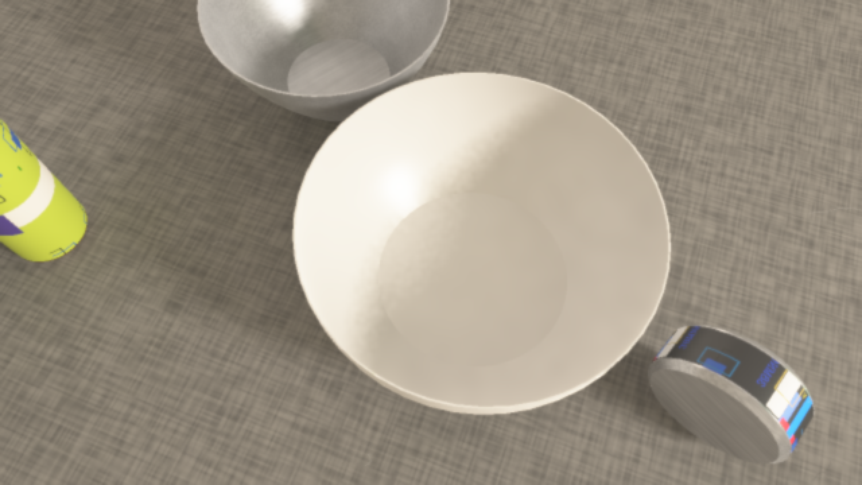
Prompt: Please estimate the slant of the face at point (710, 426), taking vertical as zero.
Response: 0 degrees

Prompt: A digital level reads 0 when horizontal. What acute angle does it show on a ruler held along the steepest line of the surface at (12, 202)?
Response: 90 degrees

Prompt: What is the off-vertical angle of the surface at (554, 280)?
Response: 90 degrees

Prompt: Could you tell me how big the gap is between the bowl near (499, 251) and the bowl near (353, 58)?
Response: 6 mm

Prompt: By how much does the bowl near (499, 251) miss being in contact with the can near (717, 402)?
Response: 20 mm

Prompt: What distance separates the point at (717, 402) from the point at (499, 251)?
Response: 171 mm

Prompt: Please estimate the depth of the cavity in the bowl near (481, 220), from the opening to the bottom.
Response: 80 mm

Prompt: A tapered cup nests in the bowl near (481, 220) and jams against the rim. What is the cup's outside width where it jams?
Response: 216 mm

